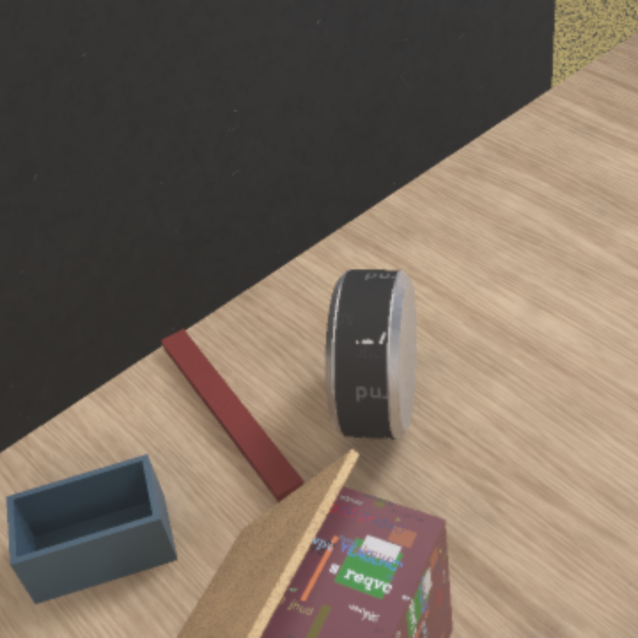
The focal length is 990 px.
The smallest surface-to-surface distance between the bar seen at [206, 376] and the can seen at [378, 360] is 30 millimetres.
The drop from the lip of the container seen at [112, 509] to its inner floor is 32 millimetres.
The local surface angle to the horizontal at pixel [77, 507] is 90 deg.
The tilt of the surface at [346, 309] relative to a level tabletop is 13 deg.
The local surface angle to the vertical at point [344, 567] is 90 deg.
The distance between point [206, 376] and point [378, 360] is 132 millimetres.
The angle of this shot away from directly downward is 46 deg.
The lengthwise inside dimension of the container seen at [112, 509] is 65 millimetres.
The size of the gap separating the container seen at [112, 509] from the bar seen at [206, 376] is 46 millimetres.
